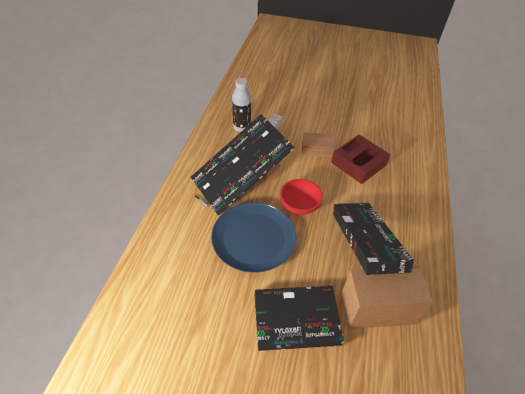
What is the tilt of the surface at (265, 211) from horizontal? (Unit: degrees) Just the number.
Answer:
22
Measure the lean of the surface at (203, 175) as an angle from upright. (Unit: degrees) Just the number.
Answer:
61
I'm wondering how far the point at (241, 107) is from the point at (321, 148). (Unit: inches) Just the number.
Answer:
9.3
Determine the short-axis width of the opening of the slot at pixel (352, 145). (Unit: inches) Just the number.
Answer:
0.9
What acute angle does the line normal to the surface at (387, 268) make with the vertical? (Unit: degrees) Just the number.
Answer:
64
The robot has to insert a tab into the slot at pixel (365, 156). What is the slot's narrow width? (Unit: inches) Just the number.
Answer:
1.3
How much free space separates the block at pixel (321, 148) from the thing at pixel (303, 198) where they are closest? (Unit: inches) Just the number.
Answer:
4.8
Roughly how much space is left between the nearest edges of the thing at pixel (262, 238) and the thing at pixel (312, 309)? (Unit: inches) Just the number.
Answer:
1.6
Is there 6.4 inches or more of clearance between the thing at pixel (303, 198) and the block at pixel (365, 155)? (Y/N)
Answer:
N.
